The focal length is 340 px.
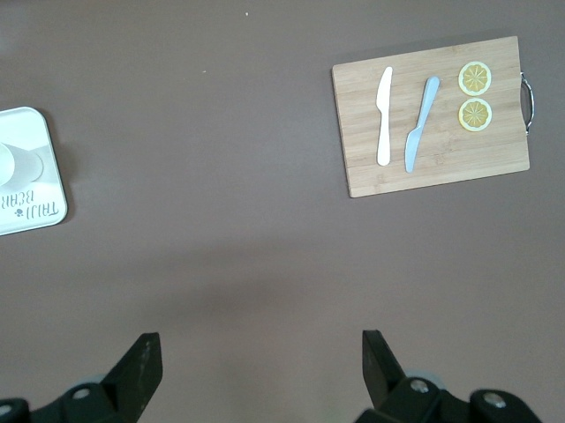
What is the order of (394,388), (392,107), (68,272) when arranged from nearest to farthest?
(394,388) → (392,107) → (68,272)

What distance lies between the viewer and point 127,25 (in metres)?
0.61

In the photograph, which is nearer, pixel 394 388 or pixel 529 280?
pixel 394 388

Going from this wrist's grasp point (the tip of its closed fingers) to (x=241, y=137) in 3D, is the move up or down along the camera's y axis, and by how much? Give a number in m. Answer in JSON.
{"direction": "up", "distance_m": 0.198}

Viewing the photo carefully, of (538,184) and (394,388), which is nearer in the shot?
(394,388)

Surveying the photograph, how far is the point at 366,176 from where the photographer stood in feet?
2.03

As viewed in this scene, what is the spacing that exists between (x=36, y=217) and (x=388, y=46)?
727 millimetres

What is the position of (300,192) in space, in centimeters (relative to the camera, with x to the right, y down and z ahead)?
(2.9, -3.8, 63.5)

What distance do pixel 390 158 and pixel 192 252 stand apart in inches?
15.97

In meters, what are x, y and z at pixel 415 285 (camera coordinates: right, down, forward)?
(0.249, 0.138, 0.648)

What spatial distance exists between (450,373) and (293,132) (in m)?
0.56

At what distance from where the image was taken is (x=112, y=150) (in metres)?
0.63

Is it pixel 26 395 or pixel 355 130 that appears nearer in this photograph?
pixel 355 130

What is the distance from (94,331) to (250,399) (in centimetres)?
33.5

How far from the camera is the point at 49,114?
62.8 cm

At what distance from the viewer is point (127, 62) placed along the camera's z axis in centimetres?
61.8

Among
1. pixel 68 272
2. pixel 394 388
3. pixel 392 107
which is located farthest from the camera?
pixel 68 272

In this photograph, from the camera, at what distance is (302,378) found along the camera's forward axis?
668 mm

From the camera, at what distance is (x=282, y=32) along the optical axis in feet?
2.00

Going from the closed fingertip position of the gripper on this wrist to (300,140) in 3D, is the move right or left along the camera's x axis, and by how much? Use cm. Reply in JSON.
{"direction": "right", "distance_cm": 4.0}

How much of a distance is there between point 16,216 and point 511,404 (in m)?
0.79

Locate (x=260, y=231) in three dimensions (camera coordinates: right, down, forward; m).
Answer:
(-0.045, 0.035, 0.642)

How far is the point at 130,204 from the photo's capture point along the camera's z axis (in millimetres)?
641

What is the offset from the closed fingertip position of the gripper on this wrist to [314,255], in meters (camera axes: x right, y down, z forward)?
(0.067, 0.020, 0.482)

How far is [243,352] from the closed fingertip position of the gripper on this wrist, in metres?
0.55

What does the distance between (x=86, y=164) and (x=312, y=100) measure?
1.438 feet

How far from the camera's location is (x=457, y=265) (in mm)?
644
